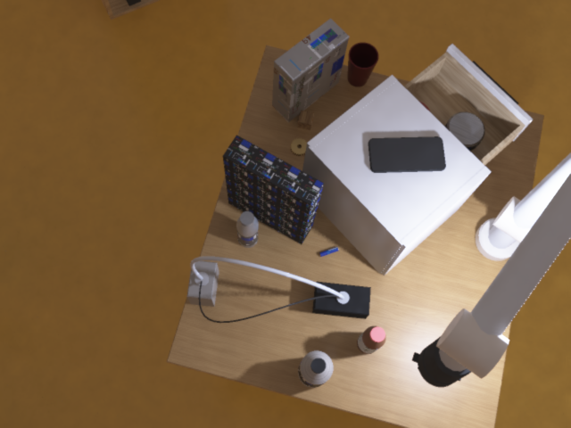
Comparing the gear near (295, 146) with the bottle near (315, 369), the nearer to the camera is the bottle.
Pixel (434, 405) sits 148 centimetres from the camera.
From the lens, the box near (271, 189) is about 135 centimetres away.
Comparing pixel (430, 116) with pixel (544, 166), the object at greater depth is pixel (544, 166).
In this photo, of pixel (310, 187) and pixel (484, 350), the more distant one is pixel (310, 187).
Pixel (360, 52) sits 166 centimetres from the camera.
